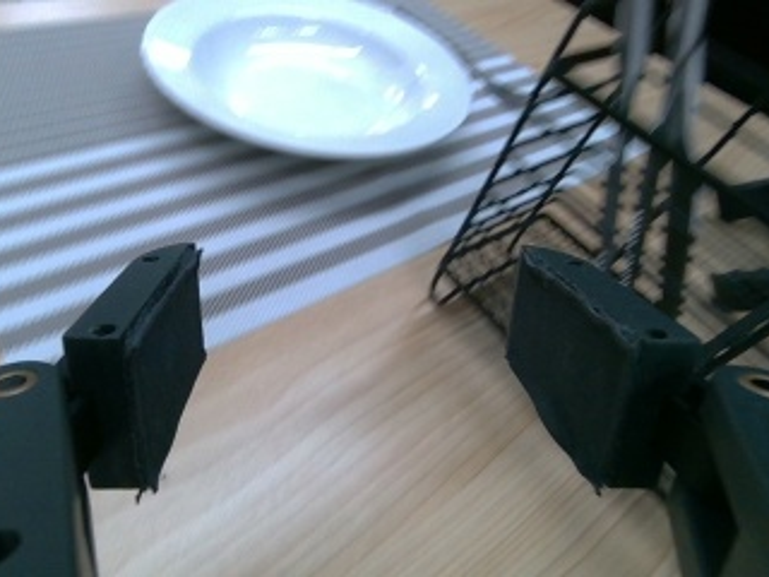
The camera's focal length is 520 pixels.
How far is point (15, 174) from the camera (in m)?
0.273
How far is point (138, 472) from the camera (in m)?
0.078
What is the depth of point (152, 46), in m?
0.309
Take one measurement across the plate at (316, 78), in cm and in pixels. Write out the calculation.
True size ≈ 20.2 cm
Opposite edges: (152, 79), (467, 79)
Apparent size = 467 − 152 = 315 px
